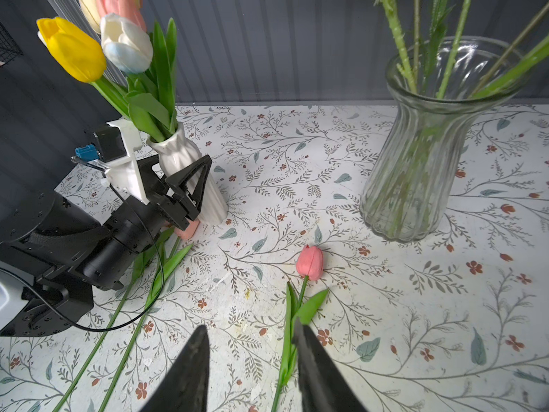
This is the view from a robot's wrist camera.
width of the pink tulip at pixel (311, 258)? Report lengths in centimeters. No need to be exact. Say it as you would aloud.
three centimetres
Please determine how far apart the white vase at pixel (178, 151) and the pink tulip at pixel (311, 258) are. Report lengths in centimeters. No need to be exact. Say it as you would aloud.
twenty-three centimetres
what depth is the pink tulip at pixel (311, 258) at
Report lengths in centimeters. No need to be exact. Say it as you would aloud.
thirty-two centimetres
